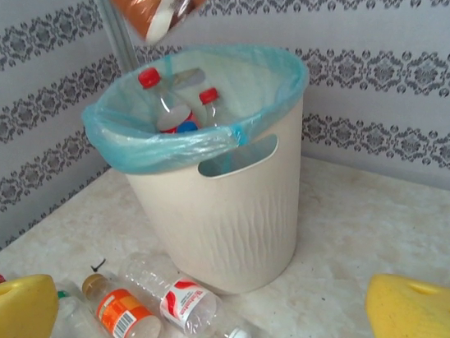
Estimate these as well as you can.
Question: How much does the wrist need to advance for the fingertips to be even with the white-capped bottle at (172, 294)? Roughly is fine.
Answer: around 10 inches

Question: What lateral offset do the fingertips have to make up to be aligned with the white-capped bottle at (172, 294)? Roughly is fine.
Answer: left by 2 inches

Question: According to the camera on the gripper, do we move up or down to point at the white-capped bottle at (172, 294)?
Answer: down

